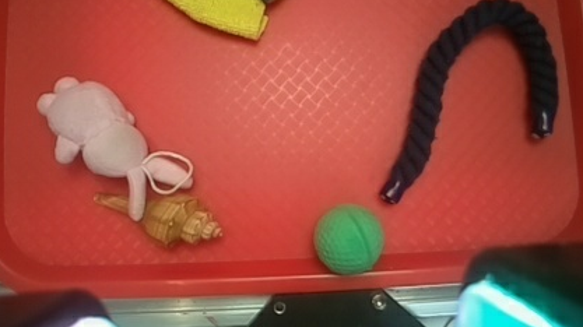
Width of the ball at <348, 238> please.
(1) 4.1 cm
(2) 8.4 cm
(1) 4.1 cm
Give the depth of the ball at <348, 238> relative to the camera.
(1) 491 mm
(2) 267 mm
(2) 267 mm
